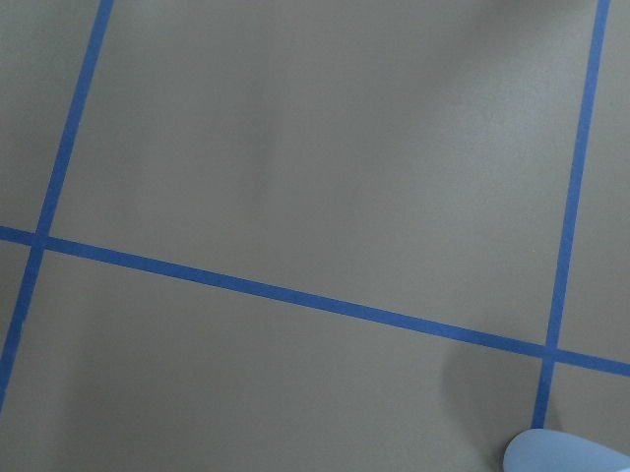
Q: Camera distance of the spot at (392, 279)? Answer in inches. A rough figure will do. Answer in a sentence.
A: Relative to the camera, the spot at (392, 279) sits at a depth of 14 inches.
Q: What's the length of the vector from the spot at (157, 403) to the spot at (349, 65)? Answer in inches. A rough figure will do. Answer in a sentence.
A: Measured point to point, the spot at (157, 403) and the spot at (349, 65) are 12 inches apart.
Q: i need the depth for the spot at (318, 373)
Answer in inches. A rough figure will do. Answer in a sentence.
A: The distance from the camera to the spot at (318, 373) is 14 inches.
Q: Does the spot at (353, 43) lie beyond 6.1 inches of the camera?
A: Yes
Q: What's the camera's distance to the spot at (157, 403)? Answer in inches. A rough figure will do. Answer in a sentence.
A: The estimated depth of the spot at (157, 403) from the camera is 13 inches.
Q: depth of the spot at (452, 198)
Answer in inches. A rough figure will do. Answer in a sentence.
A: Measured from the camera, the spot at (452, 198) is 14 inches away.
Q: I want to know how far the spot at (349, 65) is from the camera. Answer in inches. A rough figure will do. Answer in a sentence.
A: Looking through the camera, the spot at (349, 65) is about 14 inches away.
